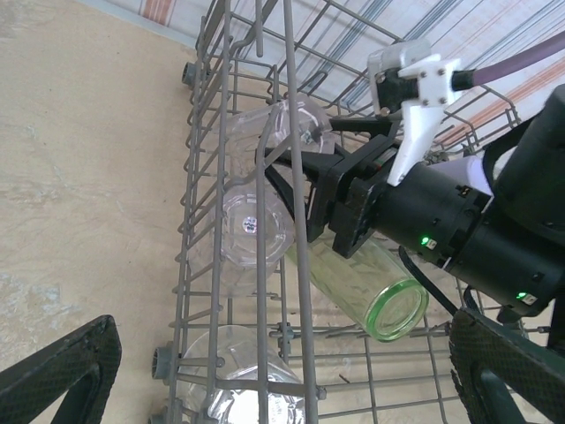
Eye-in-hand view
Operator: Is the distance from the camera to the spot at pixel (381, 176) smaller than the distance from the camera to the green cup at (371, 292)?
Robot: yes
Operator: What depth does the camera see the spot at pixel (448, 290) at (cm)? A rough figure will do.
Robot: 55 centimetres
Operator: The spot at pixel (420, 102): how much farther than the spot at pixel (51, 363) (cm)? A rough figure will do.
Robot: 11 centimetres
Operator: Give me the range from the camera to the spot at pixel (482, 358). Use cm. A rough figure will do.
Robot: 8 centimetres
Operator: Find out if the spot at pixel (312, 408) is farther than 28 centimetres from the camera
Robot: no
